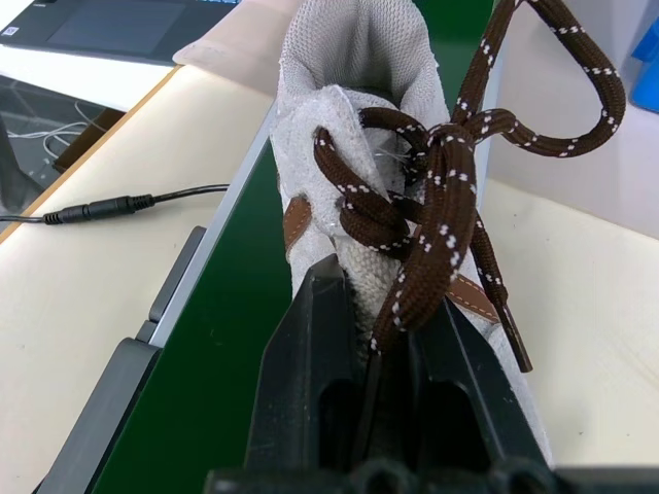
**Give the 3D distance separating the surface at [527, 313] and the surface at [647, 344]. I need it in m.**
0.052 metres

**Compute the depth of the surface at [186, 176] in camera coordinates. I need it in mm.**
239 millimetres

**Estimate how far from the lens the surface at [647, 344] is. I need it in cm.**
17.9 centimetres

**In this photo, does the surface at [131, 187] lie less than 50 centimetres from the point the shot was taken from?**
yep

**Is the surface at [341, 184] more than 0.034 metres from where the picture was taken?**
yep

